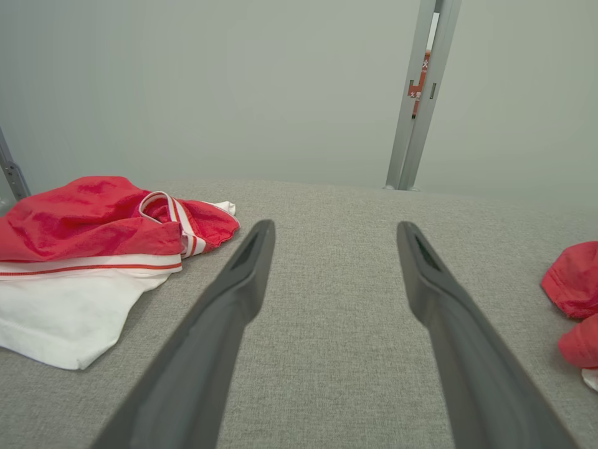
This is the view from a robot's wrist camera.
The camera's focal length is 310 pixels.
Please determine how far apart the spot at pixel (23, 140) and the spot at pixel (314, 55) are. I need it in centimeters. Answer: 73.8 cm
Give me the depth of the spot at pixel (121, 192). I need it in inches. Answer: 13.3 in
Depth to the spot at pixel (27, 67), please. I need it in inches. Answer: 26.5 in
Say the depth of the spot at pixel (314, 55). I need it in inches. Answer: 24.6 in
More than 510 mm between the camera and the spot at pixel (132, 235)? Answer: no
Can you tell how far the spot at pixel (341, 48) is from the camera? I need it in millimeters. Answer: 615 mm
